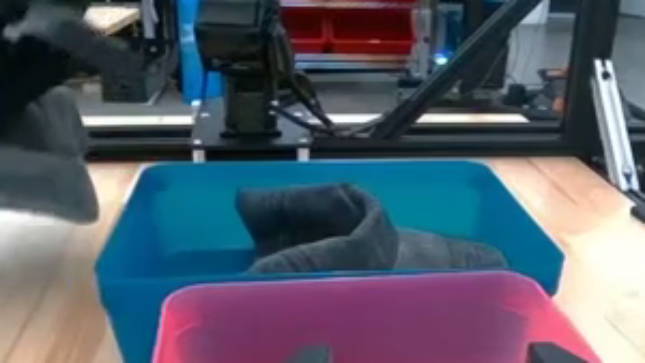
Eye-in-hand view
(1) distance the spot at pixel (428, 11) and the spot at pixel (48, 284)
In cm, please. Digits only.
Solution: 369.1
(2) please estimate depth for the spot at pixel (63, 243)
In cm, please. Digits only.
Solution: 55.3
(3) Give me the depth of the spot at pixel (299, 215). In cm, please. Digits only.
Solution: 46.6
